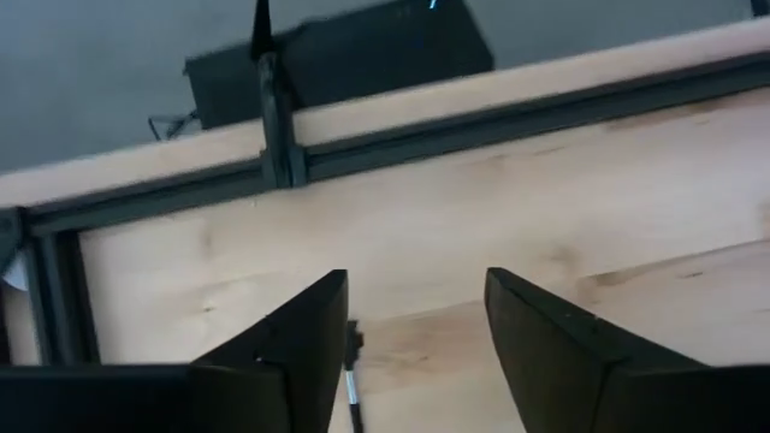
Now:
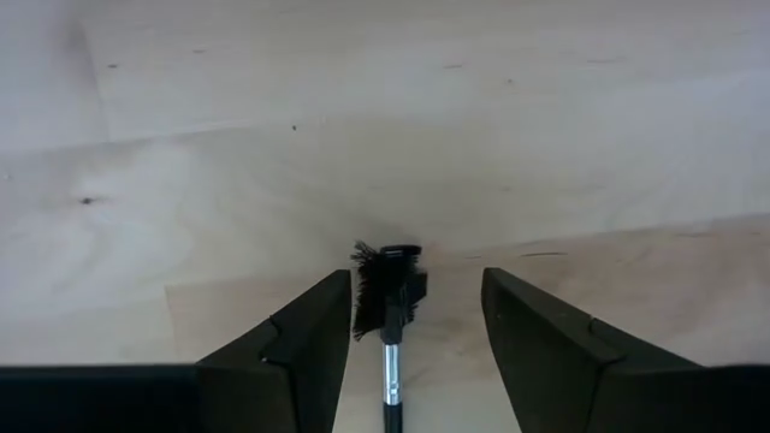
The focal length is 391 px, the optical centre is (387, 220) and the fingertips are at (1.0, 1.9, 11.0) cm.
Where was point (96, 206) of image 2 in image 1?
[212, 312]
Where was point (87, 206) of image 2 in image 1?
[207, 312]
